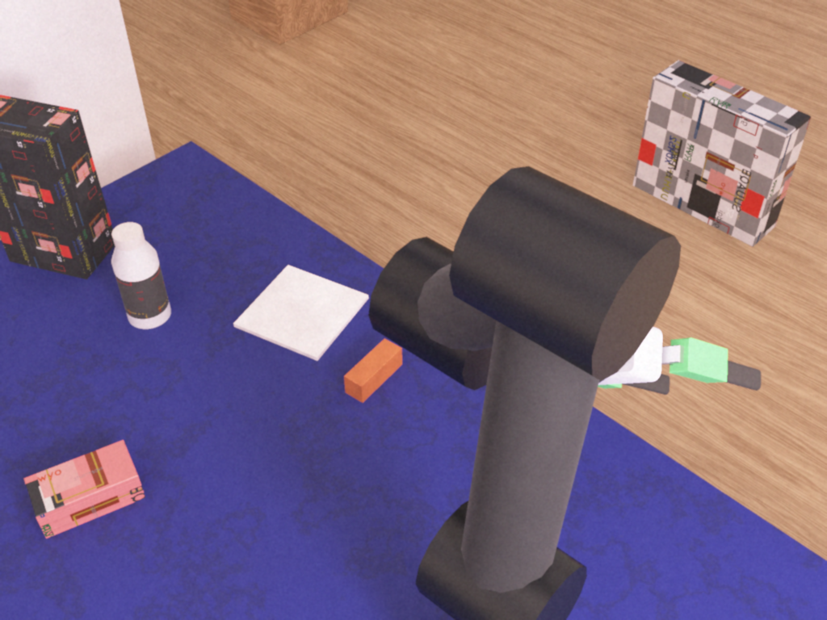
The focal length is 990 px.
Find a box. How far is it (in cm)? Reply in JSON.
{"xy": [84, 488], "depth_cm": 87.6}
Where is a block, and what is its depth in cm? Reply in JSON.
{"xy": [373, 370], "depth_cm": 98.6}
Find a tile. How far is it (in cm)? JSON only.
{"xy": [301, 312], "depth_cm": 107.5}
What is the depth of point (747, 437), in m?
1.86
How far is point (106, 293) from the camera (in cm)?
110.5
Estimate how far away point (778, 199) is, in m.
2.21
